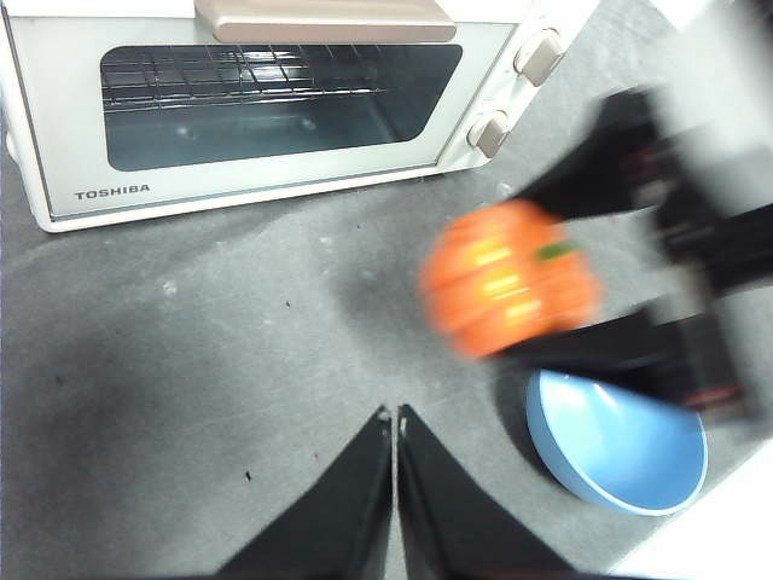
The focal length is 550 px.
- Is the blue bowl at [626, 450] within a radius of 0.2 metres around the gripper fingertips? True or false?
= False.
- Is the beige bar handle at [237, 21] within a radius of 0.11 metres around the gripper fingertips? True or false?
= False.
